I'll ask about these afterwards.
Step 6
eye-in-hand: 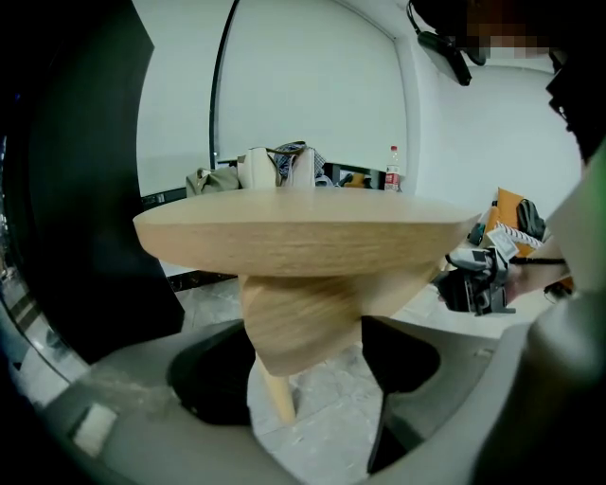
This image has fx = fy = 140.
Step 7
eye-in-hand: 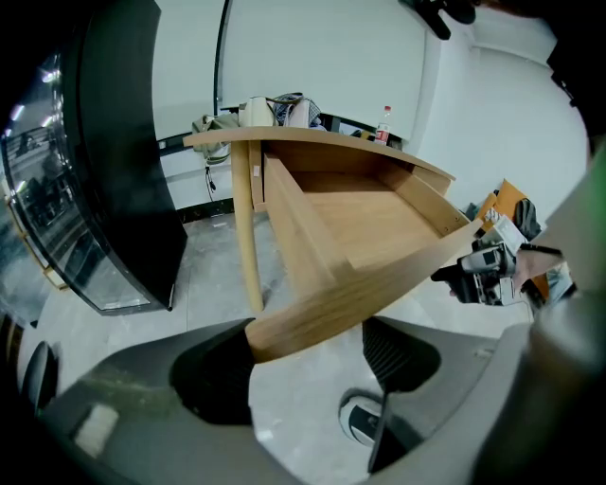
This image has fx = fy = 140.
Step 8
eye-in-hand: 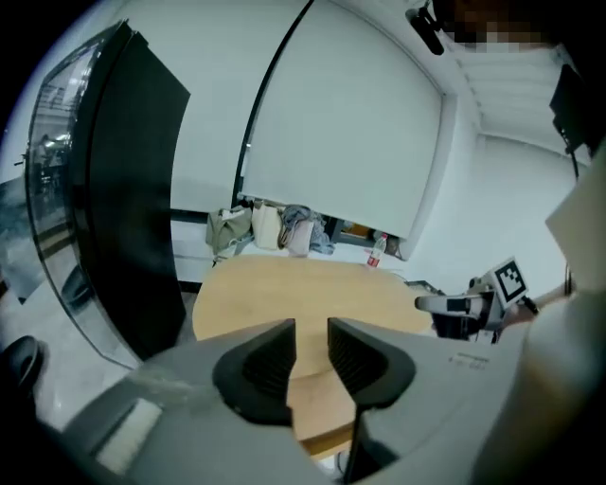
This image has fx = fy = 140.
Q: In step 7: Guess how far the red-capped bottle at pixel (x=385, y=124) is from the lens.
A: Maybe 21.6 in.
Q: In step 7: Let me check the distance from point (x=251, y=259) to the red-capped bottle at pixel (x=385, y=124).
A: It comes to 34.1 in.
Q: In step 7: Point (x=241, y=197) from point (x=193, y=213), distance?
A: approx 29.4 in
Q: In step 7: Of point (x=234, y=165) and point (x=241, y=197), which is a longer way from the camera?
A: I think point (x=241, y=197).
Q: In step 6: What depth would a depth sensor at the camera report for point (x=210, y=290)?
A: Looks like 24.7 in.
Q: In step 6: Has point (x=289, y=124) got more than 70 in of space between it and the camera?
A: No
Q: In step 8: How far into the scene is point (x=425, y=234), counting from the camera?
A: I'd estimate 52.4 in.
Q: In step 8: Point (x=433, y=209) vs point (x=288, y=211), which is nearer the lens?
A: Pretty sure it's point (x=288, y=211).
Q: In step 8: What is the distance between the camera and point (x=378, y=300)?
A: Estimated at 21.8 in.
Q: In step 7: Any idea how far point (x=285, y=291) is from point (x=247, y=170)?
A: Roughly 15.4 in.
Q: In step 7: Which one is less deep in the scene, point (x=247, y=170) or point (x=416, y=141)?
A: point (x=247, y=170)
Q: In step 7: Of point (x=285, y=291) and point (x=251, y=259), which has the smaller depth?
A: Point (x=251, y=259), it seems.
